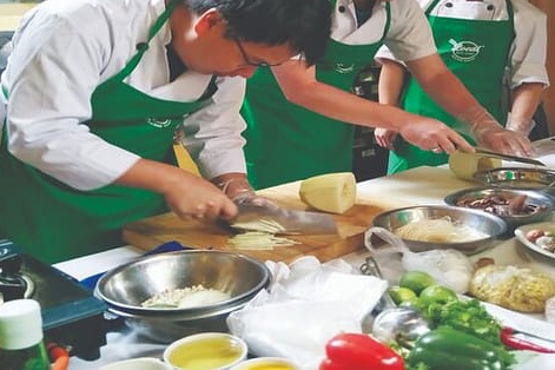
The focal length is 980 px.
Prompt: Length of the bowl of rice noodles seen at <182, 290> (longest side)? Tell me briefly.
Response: Somewhere around 0.29 m.

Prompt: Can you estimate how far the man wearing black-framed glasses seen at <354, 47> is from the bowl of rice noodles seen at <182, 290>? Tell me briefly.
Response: I get 1.13 m.

